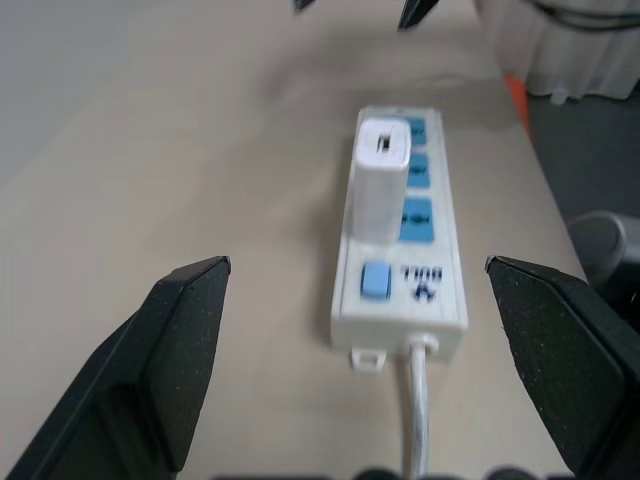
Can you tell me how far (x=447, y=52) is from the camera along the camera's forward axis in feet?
1.10

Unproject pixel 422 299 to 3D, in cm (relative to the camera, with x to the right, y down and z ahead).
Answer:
(3.9, 2.2, 15.2)

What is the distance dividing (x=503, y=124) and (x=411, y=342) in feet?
0.60

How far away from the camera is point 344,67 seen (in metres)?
0.32

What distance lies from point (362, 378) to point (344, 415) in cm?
1.6

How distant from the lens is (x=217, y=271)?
0.307 ft

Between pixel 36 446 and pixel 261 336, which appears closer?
pixel 36 446

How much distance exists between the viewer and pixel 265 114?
281 mm

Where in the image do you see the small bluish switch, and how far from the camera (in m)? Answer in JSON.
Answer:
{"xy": [374, 281], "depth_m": 0.154}

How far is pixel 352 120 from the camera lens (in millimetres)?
271

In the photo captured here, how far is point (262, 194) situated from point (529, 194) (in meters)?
0.15

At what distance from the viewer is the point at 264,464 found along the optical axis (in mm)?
133

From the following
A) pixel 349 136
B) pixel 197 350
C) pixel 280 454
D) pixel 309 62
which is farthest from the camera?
pixel 309 62

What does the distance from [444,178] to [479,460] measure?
0.12 m

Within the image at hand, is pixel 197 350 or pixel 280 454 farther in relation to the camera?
pixel 280 454

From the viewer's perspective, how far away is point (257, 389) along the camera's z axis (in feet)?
0.49

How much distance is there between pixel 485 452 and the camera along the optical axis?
13.4cm

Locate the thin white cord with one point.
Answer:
(420, 420)

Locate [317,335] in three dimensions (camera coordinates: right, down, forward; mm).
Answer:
(-1, 40, 166)
